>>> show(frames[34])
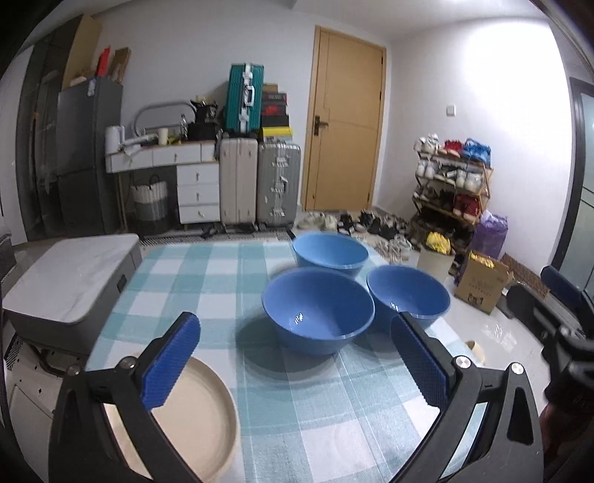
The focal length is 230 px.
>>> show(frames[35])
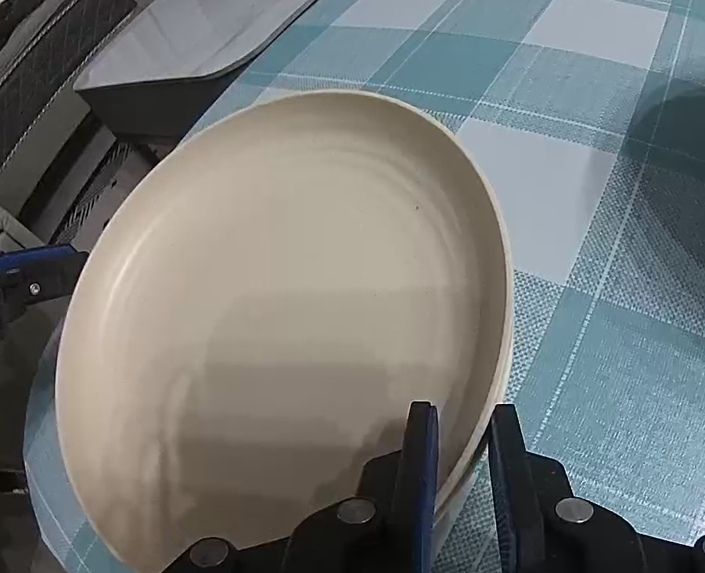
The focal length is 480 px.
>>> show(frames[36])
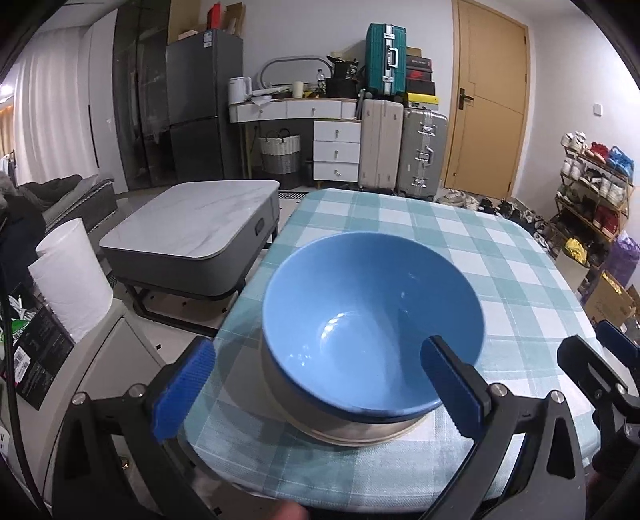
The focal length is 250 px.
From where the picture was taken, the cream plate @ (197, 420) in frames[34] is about 7.7 in away.
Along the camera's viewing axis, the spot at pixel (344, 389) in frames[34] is 10.6 in out.
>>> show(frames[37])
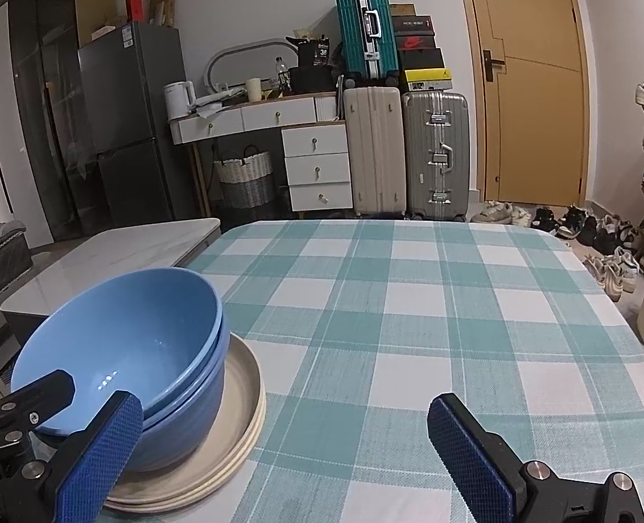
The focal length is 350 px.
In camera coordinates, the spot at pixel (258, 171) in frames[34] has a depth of 67.0 in.
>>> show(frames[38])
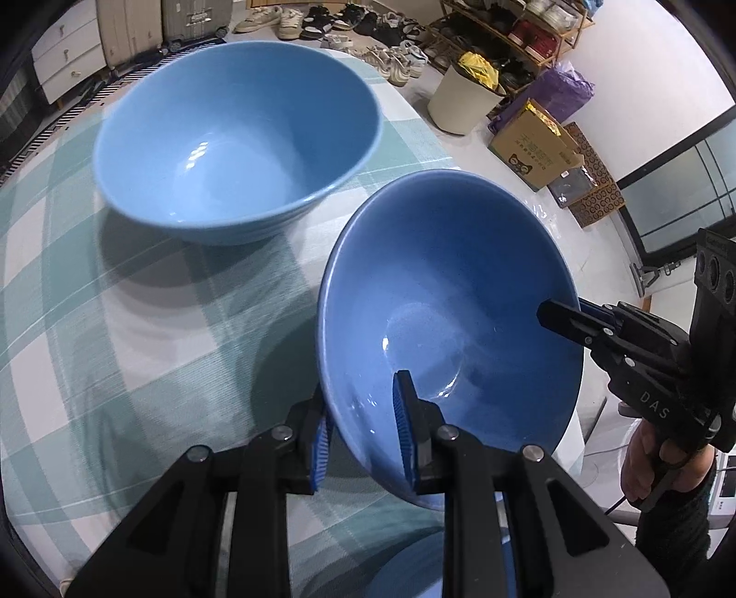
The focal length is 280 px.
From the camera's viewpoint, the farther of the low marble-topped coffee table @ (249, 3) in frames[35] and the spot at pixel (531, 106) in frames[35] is the low marble-topped coffee table @ (249, 3) in frames[35].
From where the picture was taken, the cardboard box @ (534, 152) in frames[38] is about 34.4 in away.
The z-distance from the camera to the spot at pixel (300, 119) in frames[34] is 79.0 in.
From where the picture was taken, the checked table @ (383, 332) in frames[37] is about 14.7 in away.
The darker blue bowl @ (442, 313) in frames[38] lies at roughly 7.1 in from the camera.
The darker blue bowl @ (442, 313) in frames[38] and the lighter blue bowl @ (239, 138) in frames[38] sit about 7.9 in from each other.
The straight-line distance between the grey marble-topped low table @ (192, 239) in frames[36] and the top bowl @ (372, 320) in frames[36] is 22.4 in.
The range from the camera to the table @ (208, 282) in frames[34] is 18.5 in.
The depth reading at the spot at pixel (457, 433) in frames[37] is 3.3 in.
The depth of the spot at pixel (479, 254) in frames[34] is 43.1 in.
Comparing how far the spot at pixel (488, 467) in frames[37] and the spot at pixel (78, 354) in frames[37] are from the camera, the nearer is the spot at pixel (488, 467) in frames[37].
